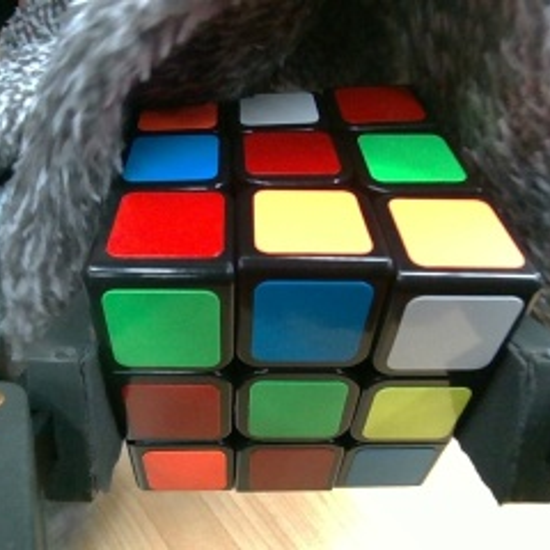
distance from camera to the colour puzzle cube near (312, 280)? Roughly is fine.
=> ~7 centimetres
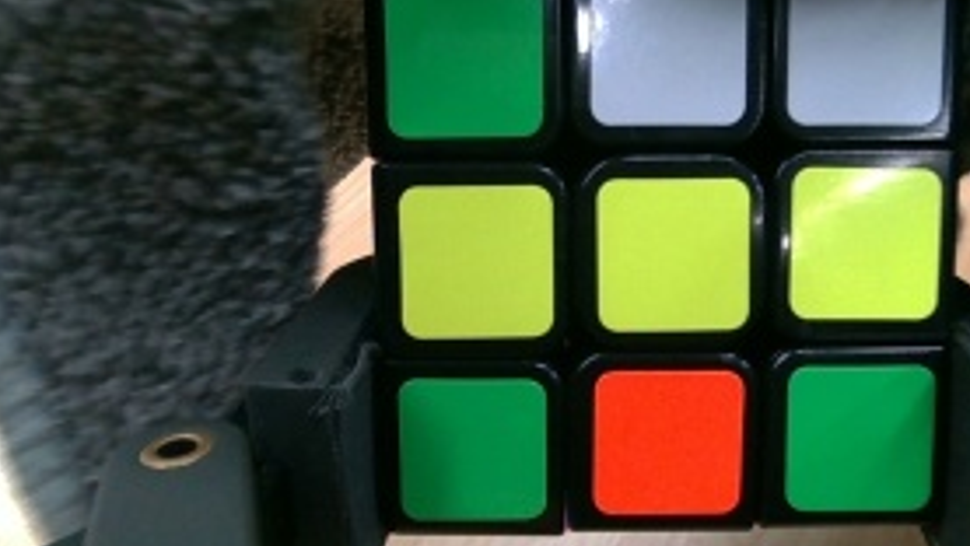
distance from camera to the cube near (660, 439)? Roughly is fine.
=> ~9 centimetres
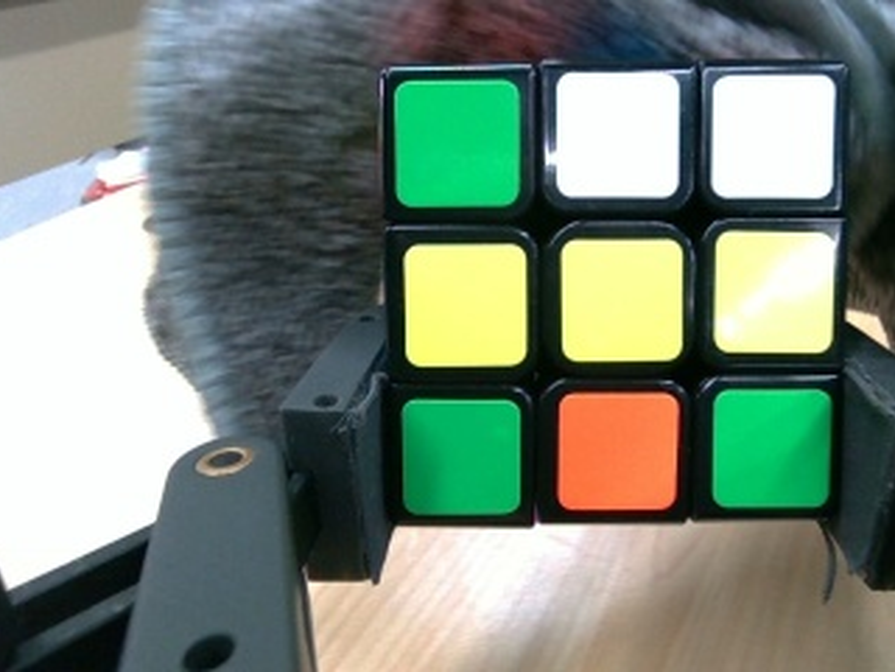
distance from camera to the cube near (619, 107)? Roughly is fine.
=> ~8 centimetres
